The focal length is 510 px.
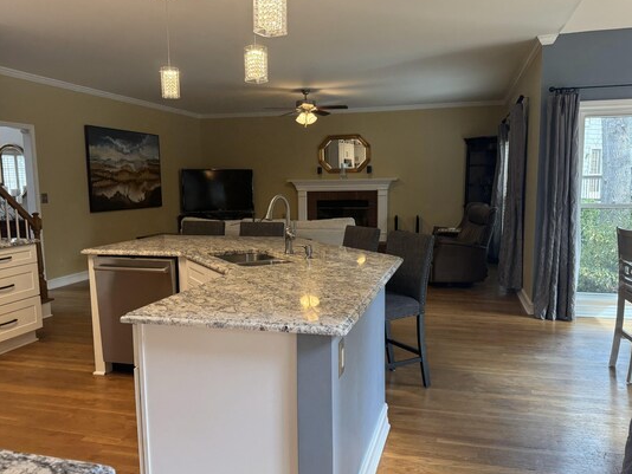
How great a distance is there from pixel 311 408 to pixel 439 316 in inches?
140

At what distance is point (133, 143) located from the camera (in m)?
7.79

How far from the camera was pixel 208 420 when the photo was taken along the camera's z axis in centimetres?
176

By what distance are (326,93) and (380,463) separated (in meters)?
6.05

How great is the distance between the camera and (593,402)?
3.00 m

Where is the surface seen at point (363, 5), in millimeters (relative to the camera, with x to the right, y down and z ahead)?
(355, -1715, 3793)

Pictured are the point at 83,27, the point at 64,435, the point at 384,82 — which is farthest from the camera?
the point at 384,82

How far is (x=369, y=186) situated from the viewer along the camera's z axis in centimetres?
908

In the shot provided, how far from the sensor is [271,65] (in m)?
5.68

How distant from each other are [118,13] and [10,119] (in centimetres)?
276

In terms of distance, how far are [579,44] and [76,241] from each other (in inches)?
245

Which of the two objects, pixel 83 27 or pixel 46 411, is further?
pixel 83 27

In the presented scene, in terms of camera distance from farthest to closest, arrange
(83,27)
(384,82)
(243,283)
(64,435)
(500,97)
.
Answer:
(500,97) → (384,82) → (83,27) → (64,435) → (243,283)

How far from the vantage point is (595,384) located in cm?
325

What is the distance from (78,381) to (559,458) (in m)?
2.98

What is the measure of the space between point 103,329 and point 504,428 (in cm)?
265

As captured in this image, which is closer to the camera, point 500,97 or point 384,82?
point 384,82

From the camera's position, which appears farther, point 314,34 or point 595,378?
point 314,34

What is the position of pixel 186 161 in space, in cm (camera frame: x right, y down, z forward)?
(-240, -140, 945)

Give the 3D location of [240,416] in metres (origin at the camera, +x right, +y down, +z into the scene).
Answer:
(-0.26, 0.62, 1.73)

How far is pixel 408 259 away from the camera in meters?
3.26

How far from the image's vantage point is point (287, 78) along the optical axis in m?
6.40

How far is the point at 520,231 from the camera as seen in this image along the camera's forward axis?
5.50 m
